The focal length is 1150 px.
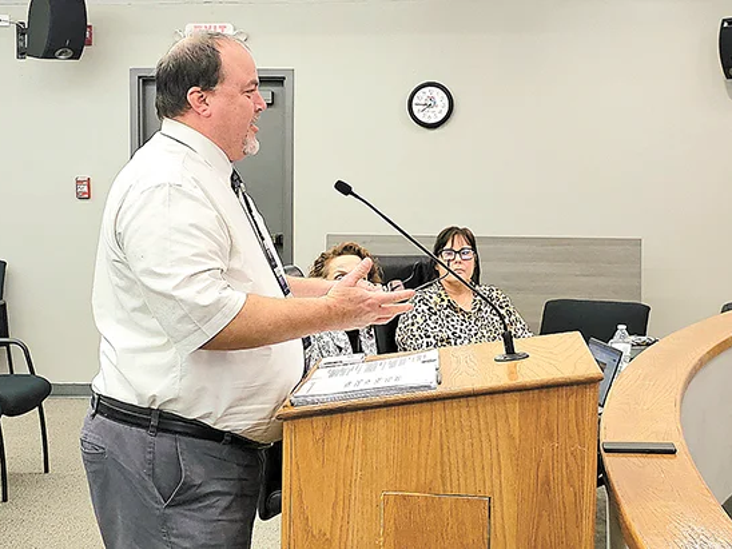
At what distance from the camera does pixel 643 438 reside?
2.34 meters

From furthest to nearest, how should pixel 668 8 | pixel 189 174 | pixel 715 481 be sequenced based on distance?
1. pixel 668 8
2. pixel 715 481
3. pixel 189 174

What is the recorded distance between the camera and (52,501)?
4966mm

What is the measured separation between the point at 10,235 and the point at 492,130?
10.4 feet

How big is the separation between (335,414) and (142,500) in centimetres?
51

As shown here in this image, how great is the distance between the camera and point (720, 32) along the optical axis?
22.5ft

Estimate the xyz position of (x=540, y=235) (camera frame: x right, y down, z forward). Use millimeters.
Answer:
(1085, -241, 7203)

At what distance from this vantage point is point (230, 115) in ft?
7.16

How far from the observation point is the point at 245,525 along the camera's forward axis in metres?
2.22

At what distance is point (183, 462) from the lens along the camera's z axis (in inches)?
82.9

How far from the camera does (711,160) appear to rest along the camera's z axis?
7.08 m

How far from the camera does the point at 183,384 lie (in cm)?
206

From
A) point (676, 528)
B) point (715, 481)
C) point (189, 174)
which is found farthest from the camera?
point (715, 481)

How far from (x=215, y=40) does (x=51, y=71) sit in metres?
5.51

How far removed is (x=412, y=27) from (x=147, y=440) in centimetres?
543

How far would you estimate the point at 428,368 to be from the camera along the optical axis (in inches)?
78.0

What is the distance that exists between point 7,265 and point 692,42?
454 cm

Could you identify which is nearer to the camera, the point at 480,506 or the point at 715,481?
the point at 480,506

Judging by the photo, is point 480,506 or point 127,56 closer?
point 480,506

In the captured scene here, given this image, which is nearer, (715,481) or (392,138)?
(715,481)

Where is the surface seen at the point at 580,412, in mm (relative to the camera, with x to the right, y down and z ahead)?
(325, 209, 1756)

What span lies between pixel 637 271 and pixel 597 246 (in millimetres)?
285

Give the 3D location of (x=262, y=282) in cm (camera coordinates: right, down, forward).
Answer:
(-20, 2, 219)
